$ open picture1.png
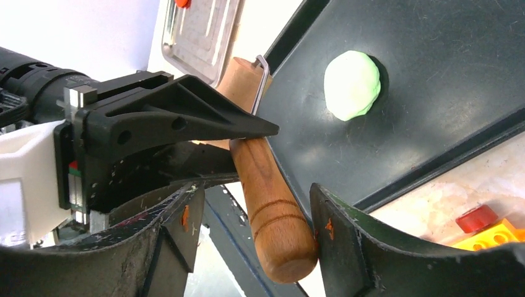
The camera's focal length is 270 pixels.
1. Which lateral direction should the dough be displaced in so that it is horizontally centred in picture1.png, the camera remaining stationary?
Left
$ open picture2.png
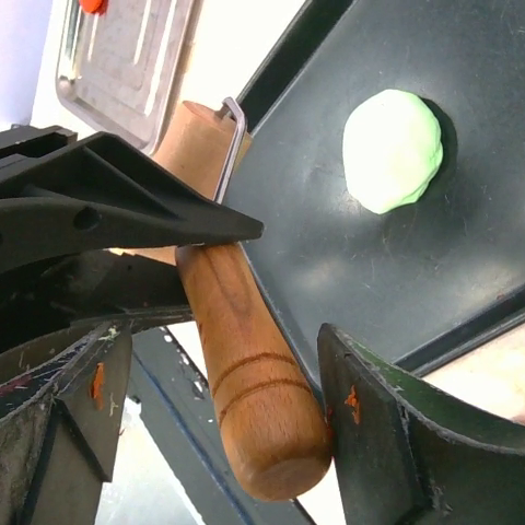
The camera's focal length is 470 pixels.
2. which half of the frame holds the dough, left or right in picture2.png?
Right
